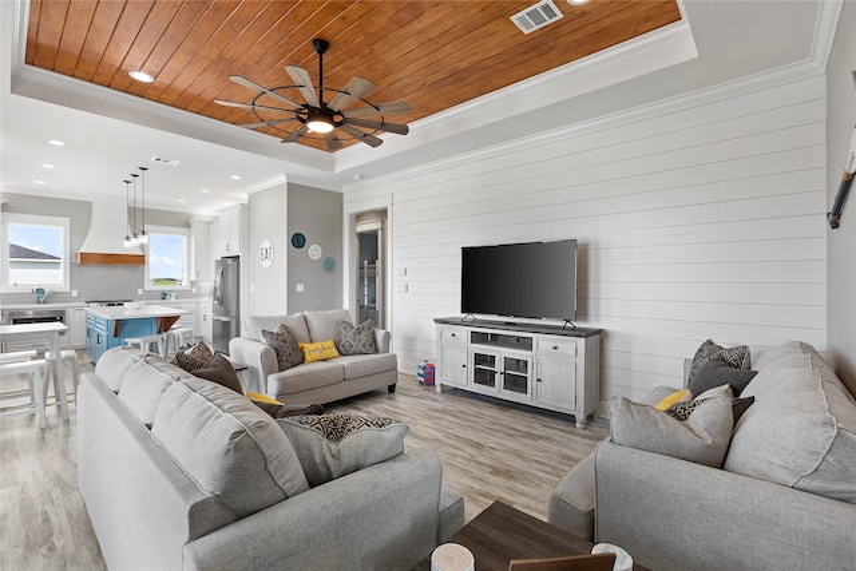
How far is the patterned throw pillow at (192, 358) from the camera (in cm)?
236.3
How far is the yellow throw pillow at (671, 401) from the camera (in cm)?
229.1
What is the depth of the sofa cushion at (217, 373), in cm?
225.0
